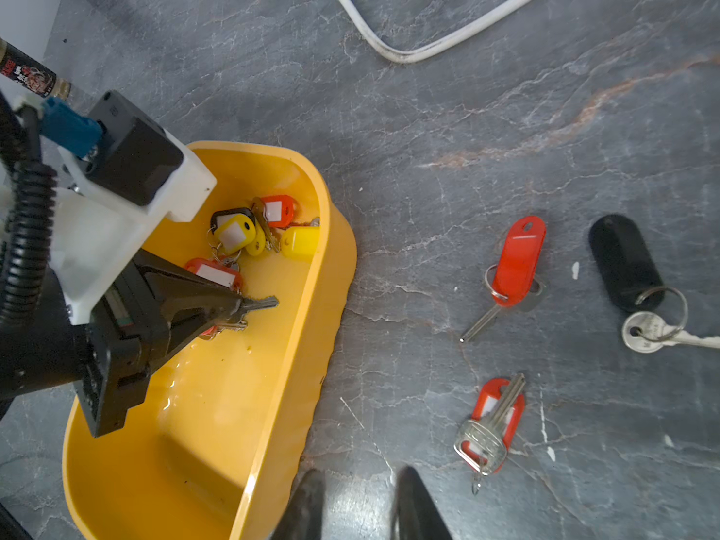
Prompt: After rotating the image 180 degrees, does the round-headed black-tagged key at column 629, row 274 appear to the left of the red tag at column 513, row 278?
A) no B) yes
Response: B

Prompt: Suppose a lens blur is added that grows stronger with distance from the camera. Which of the red-tagged key at column 280, row 203 or the round-headed black-tagged key at column 629, row 274 would be less blurred?
A) the red-tagged key B) the round-headed black-tagged key
Response: B

Prompt: Tap the red tag at column 513, row 278 on its right side, camera view. Does the red tag at column 513, row 278 end up closer or farther, relative to the round-headed black-tagged key at column 629, row 274?
A) closer B) farther
Response: B

Prompt: Which of the round-headed black-tagged key at column 629, row 274 or the red-tagged key at column 280, row 203 would a ball rolled straight from the camera at constant speed take longer to hit, if aimed at each in turn?
A) the round-headed black-tagged key B) the red-tagged key
Response: B

